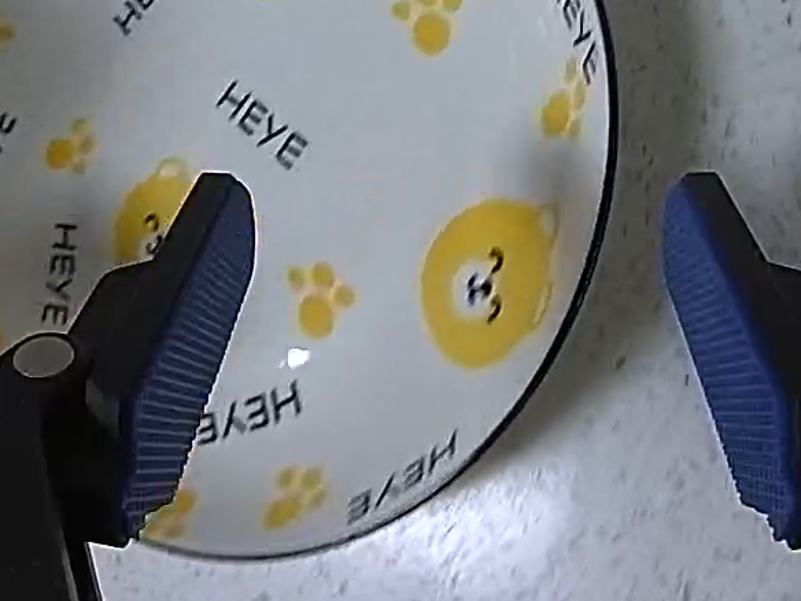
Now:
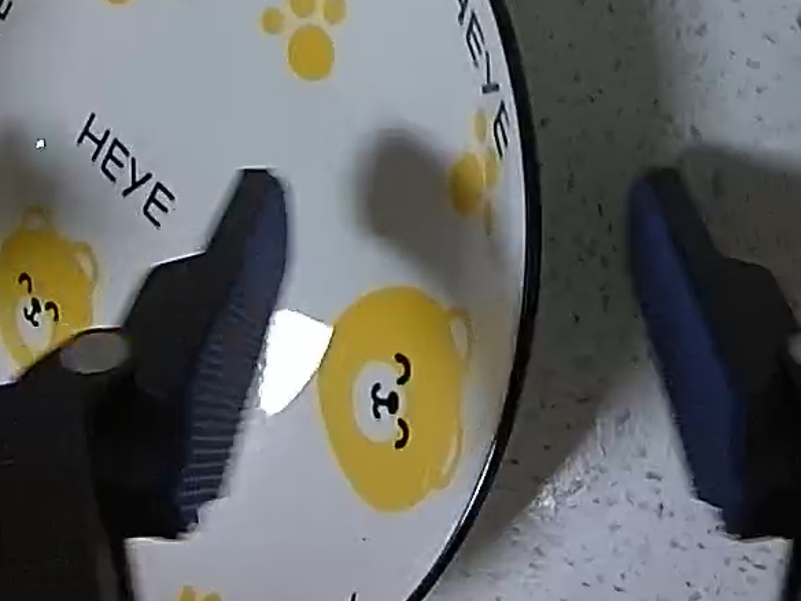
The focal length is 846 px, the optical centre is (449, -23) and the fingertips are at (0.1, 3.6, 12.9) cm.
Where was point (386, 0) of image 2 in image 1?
out of view
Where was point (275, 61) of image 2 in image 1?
[400, 40]
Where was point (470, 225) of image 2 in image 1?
[560, 141]
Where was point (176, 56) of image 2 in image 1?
[312, 38]
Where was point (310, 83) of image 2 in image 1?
[429, 55]
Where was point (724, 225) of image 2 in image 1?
[735, 160]
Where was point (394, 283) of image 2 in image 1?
[491, 197]
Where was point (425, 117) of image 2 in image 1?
[523, 76]
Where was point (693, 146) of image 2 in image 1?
[712, 102]
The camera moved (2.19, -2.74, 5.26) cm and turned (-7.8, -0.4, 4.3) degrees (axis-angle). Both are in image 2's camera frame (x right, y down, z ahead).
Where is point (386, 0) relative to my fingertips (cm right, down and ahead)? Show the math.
Same point in image 1: out of view, so can't triangulate
Depth by eye ≈ 13.2 cm
Right of the camera = (x − centre x) × depth ÷ focal length = (386 − 449) × 13.2 ÷ 846 = -1.0 cm
Down from the camera = (y − centre y) × depth ÷ focal length = (0 − (-23)) × 13.2 ÷ 846 = 0.4 cm
From the fingertips = (right, down, depth) − fingertips = (-1.0, 0.4, 13.2) − (0.1, 3.6, 12.9) = (-1.1, -3.2, 0.3) cm
Would the fingertips close on that exact spot? no
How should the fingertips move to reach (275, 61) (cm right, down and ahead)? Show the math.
Same point in image 1: (400, 40)
Lens distortion: small
Corrected for the turn = (400, 40) rotated by (7.8, 0.4, -4.3) degrees = (407, -72)
Parallax in y = -72 − 61 = -133 px
Pixels from centre = -72 − (-23) = -49 px
Depth = (focal length × move down − pixels from centre × move ahead) ÷ parallax = (846 × (-2.74) − (-49) × 5.26) ÷ (-133) = (-2318.04 − (-257.74)) ÷ (-133) = -2060.3 ÷ (-133) = 15.5 cm
Right of the camera = (x − centre x) × depth ÷ focal length = (275 − 449) × 15.5 ÷ 846 = -3.2 cm
Down from the camera = (y − centre y) × depth ÷ focal length = (61 − (-23)) × 15.5 ÷ 846 = 1.5 cm
From the fingertips = (right, down, depth) − fingertips = (-3.2, 1.5, 15.5) − (0.1, 3.6, 12.9) = (-3.3, -2.1, 2.6) cm
Would the fingertips close on that exact spot? no
